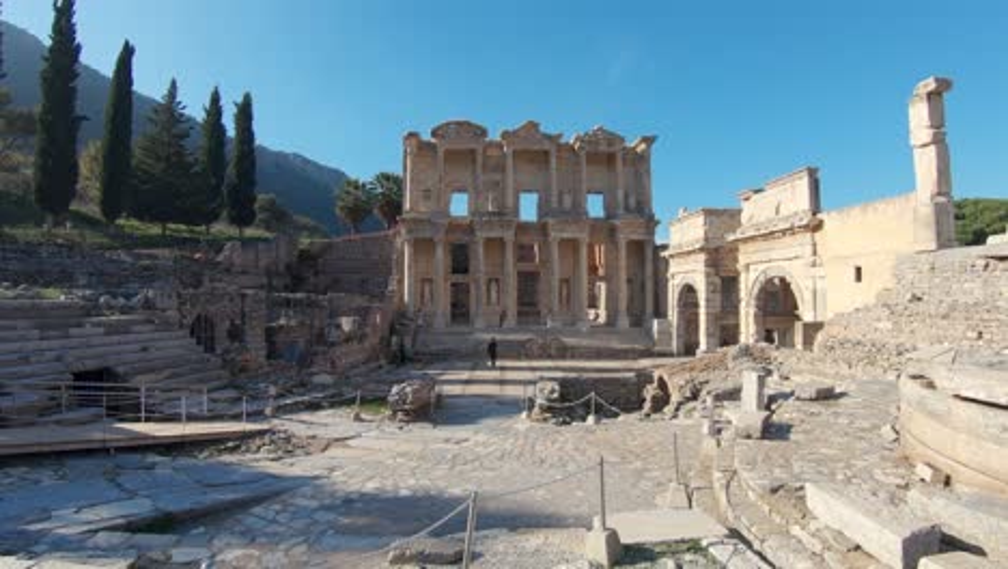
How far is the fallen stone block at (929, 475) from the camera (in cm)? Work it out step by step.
Endpoints: (913, 468), (948, 482)
Real size ≈ 37.9 cm
Size in pixels = √((948 - 913)² + (482 - 468)²) = 38 px
Focal length ≈ 580 px
Depth = focal length · real size / size in pixels = 580 · 37.9 / 38 = 578.5 cm
